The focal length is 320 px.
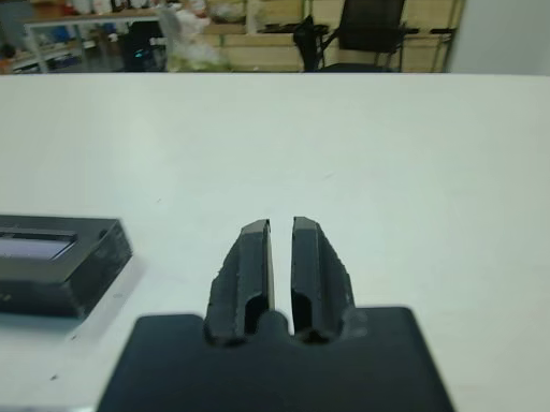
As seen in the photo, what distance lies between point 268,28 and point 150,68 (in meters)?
1.453

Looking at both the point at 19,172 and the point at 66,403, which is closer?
the point at 66,403

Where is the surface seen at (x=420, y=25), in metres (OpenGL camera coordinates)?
(1.035, 1.279, -2.376)

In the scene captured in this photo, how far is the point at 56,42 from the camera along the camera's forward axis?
4.195 metres

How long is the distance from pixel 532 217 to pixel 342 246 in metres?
0.139

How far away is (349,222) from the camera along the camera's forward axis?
0.223m

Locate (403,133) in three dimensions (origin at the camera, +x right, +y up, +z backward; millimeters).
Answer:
(141, 79, -357)

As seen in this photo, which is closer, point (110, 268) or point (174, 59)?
point (110, 268)

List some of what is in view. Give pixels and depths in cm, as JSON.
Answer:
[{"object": "lid", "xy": [3, 246], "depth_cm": 17.8}]

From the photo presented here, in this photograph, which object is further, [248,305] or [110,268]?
[110,268]

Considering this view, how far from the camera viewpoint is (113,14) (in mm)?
3273

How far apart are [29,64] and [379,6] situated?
3767 millimetres

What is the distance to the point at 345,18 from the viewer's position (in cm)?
228.8

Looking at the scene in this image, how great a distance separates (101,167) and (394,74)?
511 millimetres

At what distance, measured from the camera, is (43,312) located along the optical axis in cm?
16.2

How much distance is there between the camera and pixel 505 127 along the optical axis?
362 millimetres

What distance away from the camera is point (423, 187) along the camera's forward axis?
0.260 meters

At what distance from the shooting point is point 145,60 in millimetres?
3622
